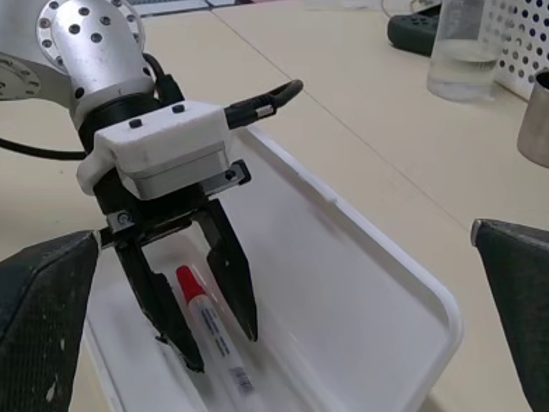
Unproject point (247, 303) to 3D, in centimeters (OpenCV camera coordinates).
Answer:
(-1.4, 5.0, 28.9)

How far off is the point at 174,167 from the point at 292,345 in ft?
0.424

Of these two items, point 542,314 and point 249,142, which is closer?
point 542,314

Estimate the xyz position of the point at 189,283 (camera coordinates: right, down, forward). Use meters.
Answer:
(-0.051, 0.046, 0.328)

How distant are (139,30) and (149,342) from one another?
171mm

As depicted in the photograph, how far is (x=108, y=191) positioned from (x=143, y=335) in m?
0.093

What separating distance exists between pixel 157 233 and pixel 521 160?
36.3cm

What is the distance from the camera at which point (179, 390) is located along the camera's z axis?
0.286 metres

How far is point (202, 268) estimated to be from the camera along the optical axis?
353mm

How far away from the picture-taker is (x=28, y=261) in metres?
0.078

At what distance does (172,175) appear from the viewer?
8.88 inches

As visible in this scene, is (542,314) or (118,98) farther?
(118,98)

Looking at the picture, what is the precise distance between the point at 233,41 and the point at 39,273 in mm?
680

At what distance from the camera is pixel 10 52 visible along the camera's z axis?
0.259 m

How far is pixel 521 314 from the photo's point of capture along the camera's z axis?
0.090 m

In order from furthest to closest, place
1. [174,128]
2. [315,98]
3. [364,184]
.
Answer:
[315,98]
[364,184]
[174,128]

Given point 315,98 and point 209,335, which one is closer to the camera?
point 209,335

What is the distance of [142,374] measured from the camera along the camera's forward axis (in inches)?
11.45

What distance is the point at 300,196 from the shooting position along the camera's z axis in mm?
296

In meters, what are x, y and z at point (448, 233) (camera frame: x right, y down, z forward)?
(0.127, 0.020, 0.416)

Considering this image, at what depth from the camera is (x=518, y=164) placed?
49.9 centimetres

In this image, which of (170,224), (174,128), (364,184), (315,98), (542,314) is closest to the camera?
(542,314)

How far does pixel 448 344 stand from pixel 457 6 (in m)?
0.432
